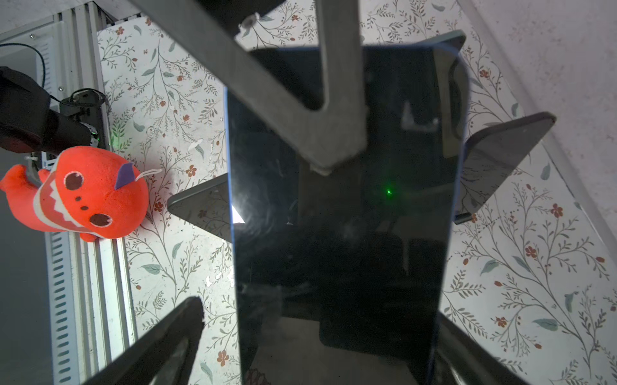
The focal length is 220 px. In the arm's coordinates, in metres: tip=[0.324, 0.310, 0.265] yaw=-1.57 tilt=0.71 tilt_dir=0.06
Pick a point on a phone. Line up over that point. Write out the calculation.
Phone: at (344, 234)
Where the gripper would land: (303, 309)
Gap right in the picture ≈ 0.014 m
Gap up in the picture ≈ 0.029 m
Picture right, in the arm's axes = (cos(yaw), sin(yaw)) = (cos(-1.57), sin(-1.57)) = (0.001, -1.000)
Picture up, in the arm's axes = (-sin(yaw), cos(yaw)) = (1.000, 0.001)
Move = gap right × picture right + gap up × picture up = 0.014 × (0.001, -1.000) + 0.029 × (1.000, 0.001) = (0.029, -0.014) m
Goal = tip + move = (0.324, 0.310) + (0.029, -0.014) = (0.353, 0.296) m
Length of the move = √(0.029² + (-0.014)²) = 0.032 m
Lined up to begin with (within 0.02 m)? 0.032 ≥ 0.02, so no
